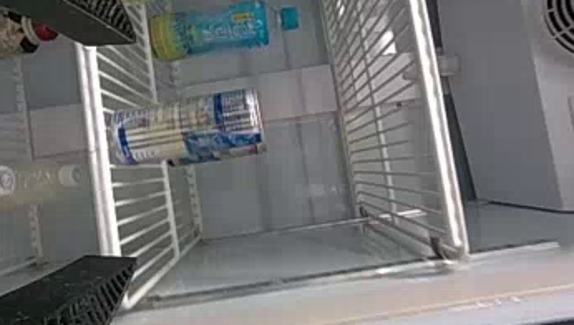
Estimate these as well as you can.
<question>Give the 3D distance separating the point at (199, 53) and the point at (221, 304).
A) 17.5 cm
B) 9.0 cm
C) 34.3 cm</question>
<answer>C</answer>
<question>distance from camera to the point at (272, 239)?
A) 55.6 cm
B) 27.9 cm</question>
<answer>A</answer>
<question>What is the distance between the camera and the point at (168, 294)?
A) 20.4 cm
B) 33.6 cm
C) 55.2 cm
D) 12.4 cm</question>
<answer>B</answer>
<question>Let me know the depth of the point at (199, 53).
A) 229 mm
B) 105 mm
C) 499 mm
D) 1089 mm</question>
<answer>C</answer>
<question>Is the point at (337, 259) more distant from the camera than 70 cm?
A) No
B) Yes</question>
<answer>A</answer>
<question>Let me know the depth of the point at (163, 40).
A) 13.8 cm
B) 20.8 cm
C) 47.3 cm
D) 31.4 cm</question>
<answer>C</answer>
